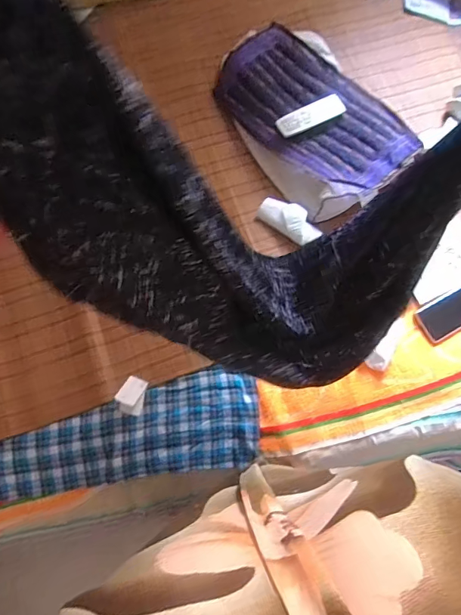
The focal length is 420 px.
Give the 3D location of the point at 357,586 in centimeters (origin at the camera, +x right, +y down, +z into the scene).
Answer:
(5.8, 12.7, 19.2)

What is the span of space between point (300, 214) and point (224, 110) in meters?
0.386

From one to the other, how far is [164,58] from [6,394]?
0.989 meters

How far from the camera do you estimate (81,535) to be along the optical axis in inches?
33.32

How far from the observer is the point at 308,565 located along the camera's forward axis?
0.218 metres

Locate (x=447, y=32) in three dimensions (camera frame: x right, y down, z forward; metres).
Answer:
(0.630, -0.797, 1.223)

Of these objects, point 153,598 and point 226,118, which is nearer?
point 153,598

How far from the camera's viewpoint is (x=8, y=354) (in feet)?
2.949

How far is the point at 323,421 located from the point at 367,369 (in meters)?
0.144

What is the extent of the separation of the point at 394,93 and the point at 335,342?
104.8 cm

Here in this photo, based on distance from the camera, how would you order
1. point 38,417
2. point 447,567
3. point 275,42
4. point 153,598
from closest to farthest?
point 447,567
point 153,598
point 38,417
point 275,42

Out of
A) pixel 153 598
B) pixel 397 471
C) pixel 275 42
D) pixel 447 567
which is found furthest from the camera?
pixel 275 42

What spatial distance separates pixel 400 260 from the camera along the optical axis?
403 millimetres

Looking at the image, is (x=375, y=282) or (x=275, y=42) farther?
(x=275, y=42)

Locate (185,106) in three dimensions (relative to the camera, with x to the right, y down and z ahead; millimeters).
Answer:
(-124, -553, 1163)

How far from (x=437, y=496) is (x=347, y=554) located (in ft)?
0.234

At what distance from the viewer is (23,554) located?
0.809 meters

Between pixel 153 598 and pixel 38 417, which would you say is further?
pixel 38 417

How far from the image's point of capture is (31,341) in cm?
90.8

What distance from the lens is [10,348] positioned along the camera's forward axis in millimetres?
902

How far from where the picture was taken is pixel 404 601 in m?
0.178

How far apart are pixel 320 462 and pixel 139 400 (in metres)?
0.388

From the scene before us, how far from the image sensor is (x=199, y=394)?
867 mm
